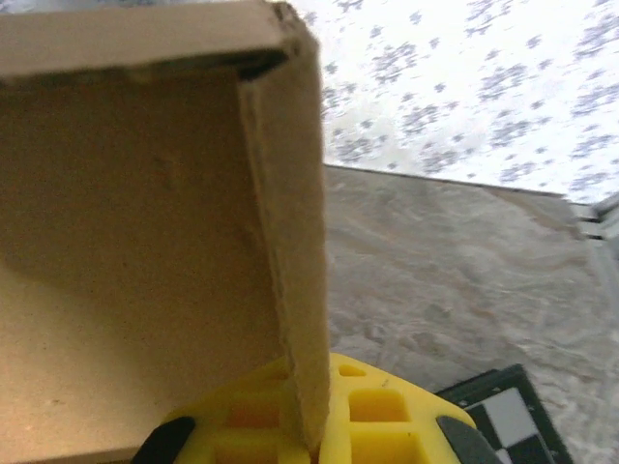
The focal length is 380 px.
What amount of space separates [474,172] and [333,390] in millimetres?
508

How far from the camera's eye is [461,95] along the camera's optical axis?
39.8 centimetres

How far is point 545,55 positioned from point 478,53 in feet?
0.214

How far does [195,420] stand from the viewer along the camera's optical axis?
0.063 meters

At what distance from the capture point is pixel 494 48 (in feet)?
1.151

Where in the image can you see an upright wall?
[290, 242]

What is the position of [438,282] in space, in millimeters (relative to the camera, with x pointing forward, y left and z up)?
(449, -152, -60)

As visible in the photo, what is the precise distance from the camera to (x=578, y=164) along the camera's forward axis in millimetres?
501

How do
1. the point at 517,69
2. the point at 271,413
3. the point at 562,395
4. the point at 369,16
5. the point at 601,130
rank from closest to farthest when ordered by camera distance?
the point at 271,413
the point at 369,16
the point at 517,69
the point at 562,395
the point at 601,130

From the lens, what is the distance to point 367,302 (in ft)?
1.375

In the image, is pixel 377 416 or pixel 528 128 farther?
pixel 528 128

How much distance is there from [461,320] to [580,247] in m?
0.235

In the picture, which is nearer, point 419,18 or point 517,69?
point 419,18

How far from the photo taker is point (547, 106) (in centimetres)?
41.3

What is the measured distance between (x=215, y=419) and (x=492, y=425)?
0.362m

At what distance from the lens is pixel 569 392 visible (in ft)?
1.368

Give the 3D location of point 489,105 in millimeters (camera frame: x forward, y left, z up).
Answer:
(412, -197, 139)

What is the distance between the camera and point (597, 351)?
1.471 feet
